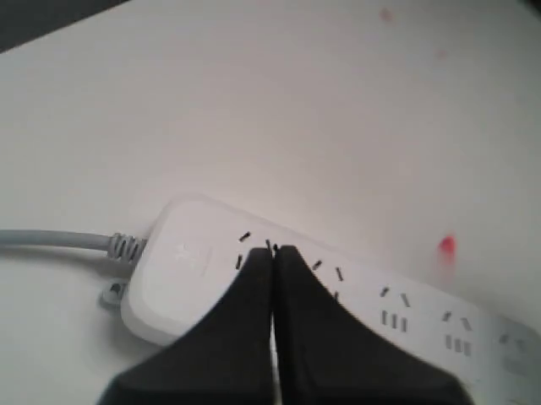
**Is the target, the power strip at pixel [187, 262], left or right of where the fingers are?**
Left

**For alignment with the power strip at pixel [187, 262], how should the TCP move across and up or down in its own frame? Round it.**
Left by 4 centimeters; down by 4 centimeters

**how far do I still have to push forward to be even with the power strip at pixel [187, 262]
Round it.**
8 centimeters

